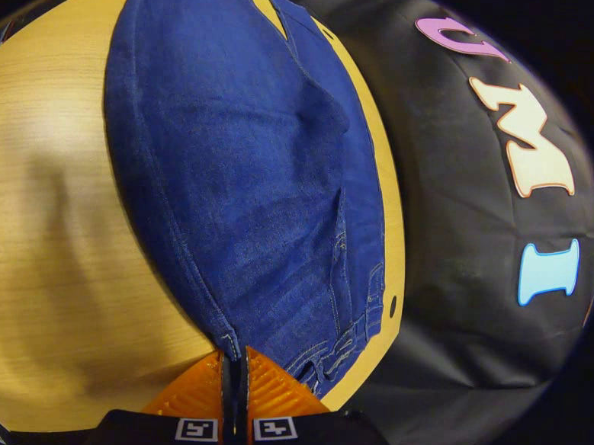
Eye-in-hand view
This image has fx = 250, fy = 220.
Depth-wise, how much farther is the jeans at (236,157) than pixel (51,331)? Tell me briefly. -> The jeans at (236,157) are farther by 9.0 cm.
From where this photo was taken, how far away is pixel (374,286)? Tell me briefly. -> Around 33.0 cm.
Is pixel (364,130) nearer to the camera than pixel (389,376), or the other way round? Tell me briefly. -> It's pixel (364,130).
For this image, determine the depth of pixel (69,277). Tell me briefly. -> Approximately 5.9 cm.
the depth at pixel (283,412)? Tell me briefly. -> I'd estimate 6.3 cm.
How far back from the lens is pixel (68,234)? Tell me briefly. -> Pixel (68,234) sits about 6.1 cm away.
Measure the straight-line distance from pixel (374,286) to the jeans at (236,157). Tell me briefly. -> About 28.4 cm apart.
